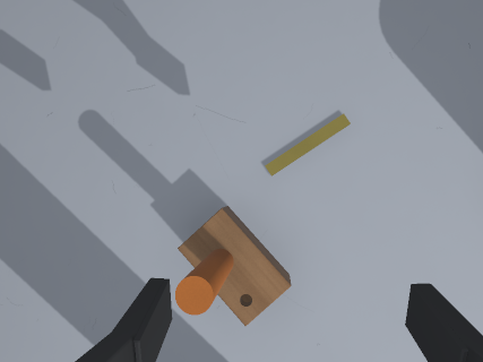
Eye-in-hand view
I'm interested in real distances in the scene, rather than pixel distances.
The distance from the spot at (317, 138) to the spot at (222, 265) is 10.9 centimetres.
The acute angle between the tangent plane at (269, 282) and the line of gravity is 90 deg.
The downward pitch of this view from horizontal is 84 deg.
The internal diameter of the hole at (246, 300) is 0.8 centimetres.
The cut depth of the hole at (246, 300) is 0.8 centimetres.
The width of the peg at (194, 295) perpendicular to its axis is 1.6 centimetres.
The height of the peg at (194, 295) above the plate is 6.7 centimetres.
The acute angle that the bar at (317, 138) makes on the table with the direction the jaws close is 34 deg.
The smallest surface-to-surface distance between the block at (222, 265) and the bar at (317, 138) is 3.6 centimetres.
